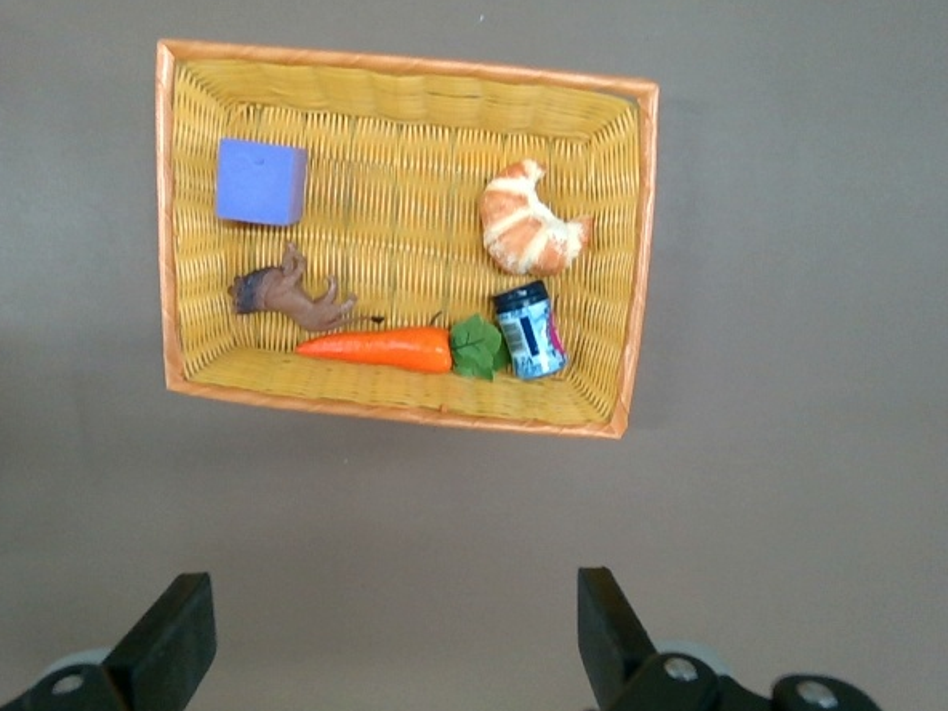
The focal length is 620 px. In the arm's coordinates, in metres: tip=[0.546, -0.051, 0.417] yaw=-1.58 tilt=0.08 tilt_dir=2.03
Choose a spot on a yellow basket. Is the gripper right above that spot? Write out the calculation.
Yellow basket: pixel (404, 87)
Spot straight below the gripper: (454, 355)
Offset right in the image ≈ -0.037 m
Offset up in the image ≈ 0.220 m
Image right, in the arm's axes = (cos(yaw), sin(yaw)) = (cos(-1.58), sin(-1.58)) = (-0.009, -1.000)
Image up, in the arm's axes = (-sin(yaw), cos(yaw)) = (1.000, -0.009)
Move = offset right × image right + offset up × image up = -0.037 × (-0.009, -1.000) + 0.220 × (1.000, -0.009) = (0.220, 0.035) m
Target = tip + move = (0.546, -0.051) + (0.220, 0.035) = (0.766, -0.016) m
Distance to move = √(0.220² + 0.035²) = 0.223 m
Lined up (within 0.02 m)? 0.223 ≥ 0.02, so no
